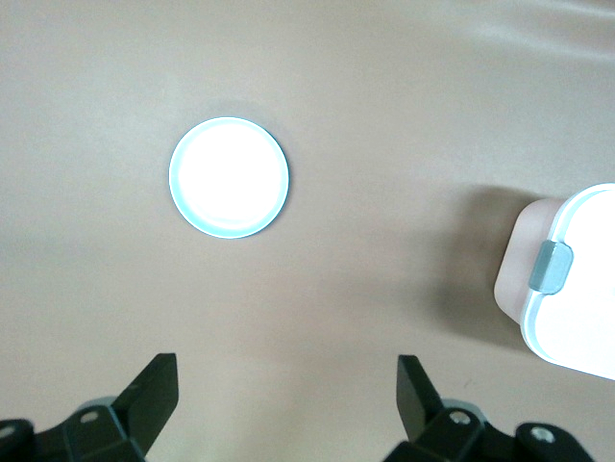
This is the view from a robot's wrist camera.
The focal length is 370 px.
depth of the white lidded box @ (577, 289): 46 cm
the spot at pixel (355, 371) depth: 64 cm
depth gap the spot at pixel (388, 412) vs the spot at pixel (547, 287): 19 cm
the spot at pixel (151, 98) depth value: 58 cm
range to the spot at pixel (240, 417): 65 cm
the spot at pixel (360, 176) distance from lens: 59 cm
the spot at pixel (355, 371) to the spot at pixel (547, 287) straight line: 33 cm
